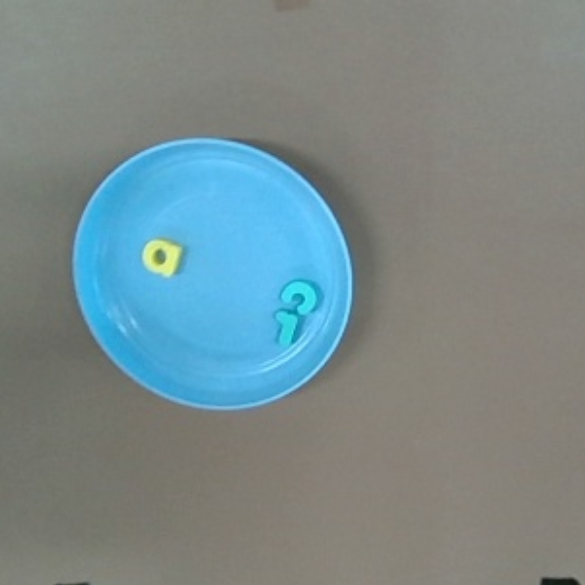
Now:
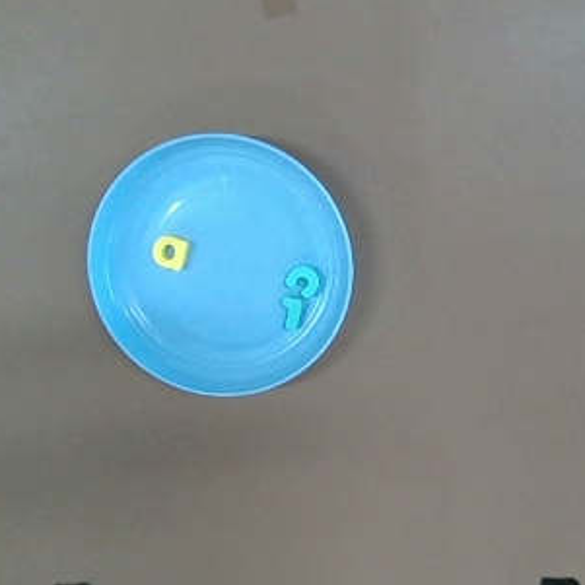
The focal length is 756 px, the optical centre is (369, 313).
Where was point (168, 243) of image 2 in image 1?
[159, 247]
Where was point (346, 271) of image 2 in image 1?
[345, 290]
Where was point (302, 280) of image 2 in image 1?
[298, 296]
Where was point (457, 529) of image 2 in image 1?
[441, 550]
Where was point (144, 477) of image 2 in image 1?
[128, 475]
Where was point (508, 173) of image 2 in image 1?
[527, 200]
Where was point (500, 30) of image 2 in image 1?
[533, 43]
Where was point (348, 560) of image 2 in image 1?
[329, 570]
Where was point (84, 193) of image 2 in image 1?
[73, 187]
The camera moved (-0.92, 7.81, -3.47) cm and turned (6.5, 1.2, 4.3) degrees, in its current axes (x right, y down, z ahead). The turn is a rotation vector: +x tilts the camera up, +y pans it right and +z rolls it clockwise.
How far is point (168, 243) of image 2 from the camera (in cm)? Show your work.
Match in image 1: (159, 247)
Lens distortion: small
Corrected for the turn = (159, 247) rotated by (-6.5, -1.2, -4.3) degrees = (141, 349)
Parallax in y = 349 - 243 = 106 px
Pixels from centre = 349 - 313 = 36 px
Depth = (focal length * move down - pixels from centre * move ahead) / parallax = (756 * 7.81 - 36 * (-3.47)) / 106 = (5904.36 - (-124.92)) / 106 = 6029.28 / 106 = 56.9 cm
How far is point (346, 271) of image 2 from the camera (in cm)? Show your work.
Match in image 1: (345, 290)
Lens distortion: small
Corrected for the turn = (345, 290) rotated by (-6.5, -1.2, -4.3) degrees = (331, 378)
Parallax in y = 378 - 271 = 107 px
Pixels from centre = 378 - 313 = 65 px
Depth = (focal length * move down - pixels from centre * move ahead) / parallax = (756 * 7.81 - 65 * (-3.47)) / 107 = (5904.36 - (-225.55)) / 107 = 6129.91 / 107 = 57.3 cm
